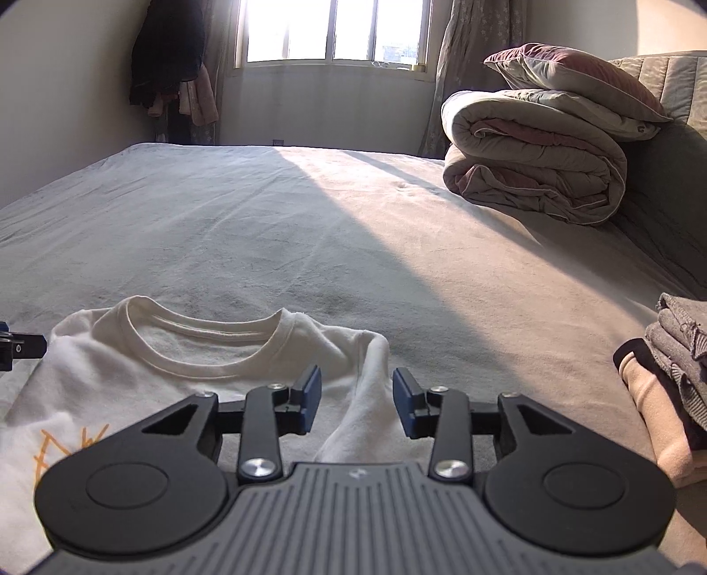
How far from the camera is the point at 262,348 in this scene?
0.243m

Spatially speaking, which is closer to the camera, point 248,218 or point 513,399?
point 513,399

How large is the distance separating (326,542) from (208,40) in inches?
107.07

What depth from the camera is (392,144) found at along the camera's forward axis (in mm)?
2127

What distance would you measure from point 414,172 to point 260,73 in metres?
1.818

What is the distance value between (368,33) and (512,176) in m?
1.989

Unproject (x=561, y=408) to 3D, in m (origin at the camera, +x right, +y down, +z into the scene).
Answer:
(0.170, 0.095, 0.221)

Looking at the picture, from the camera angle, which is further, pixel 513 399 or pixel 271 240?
pixel 271 240

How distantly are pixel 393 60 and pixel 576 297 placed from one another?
90.99 inches

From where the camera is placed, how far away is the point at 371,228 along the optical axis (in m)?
0.512

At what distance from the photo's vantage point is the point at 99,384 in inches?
7.77

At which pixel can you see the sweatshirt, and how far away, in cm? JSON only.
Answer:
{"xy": [132, 376], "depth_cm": 21.3}

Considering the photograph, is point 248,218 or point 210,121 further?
point 210,121

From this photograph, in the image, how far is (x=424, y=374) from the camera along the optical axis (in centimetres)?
25.7

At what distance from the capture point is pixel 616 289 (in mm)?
398

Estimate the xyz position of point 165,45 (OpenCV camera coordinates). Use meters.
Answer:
(-1.288, -1.676, 1.452)

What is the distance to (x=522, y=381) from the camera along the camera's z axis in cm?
24.8

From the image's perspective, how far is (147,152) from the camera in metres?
1.112
